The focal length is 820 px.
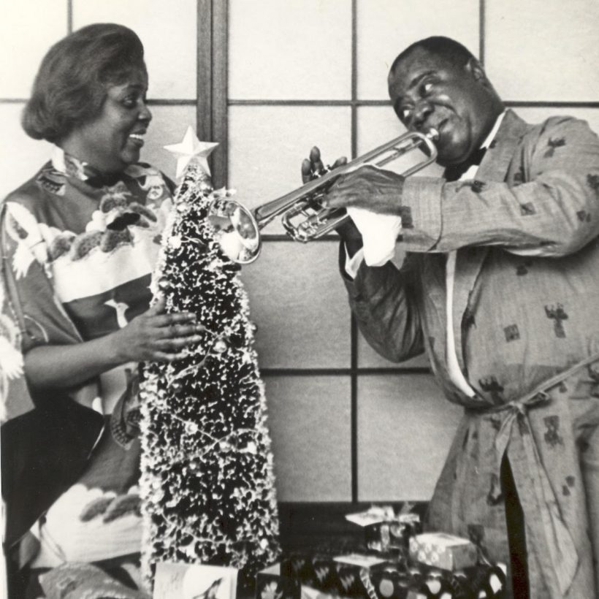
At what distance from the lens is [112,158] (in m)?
1.55

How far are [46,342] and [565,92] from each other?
119 centimetres

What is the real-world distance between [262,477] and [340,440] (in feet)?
1.31

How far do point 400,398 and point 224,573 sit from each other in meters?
0.63

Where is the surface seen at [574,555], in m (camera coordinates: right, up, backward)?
(0.43, -0.40, -1.29)

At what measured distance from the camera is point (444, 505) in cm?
152

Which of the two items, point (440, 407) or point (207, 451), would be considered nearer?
point (207, 451)

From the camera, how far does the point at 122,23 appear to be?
1.72 m

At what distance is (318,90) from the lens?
1.76m

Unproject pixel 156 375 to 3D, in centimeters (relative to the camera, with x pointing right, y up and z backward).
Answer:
(-24, -13, -137)

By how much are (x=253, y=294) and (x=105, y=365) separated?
0.40 meters

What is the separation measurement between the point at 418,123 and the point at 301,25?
0.36 meters

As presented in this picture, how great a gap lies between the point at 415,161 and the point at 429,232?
539 mm

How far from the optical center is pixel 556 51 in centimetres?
176

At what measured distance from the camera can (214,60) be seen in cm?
174

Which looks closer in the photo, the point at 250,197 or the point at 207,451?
the point at 207,451

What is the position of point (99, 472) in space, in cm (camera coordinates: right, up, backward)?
(-37, -32, -152)

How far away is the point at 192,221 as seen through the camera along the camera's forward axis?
138 cm

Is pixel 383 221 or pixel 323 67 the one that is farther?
pixel 323 67

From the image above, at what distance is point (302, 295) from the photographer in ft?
5.84

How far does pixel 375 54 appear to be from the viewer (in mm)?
1766
